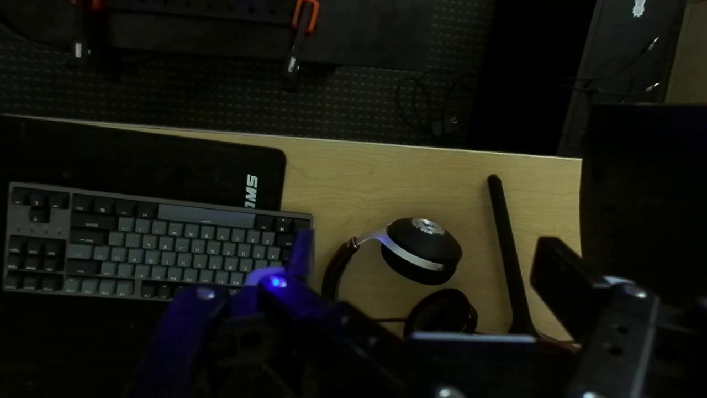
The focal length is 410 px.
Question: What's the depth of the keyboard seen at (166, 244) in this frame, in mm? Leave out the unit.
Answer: 508

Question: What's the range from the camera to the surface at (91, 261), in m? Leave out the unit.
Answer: 0.495

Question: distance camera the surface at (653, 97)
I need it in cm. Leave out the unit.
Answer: 99.1

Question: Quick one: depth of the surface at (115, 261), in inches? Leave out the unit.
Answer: 19.7

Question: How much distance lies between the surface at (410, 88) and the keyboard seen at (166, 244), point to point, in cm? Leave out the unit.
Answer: 105.0

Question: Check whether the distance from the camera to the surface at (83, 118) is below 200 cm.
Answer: Yep.

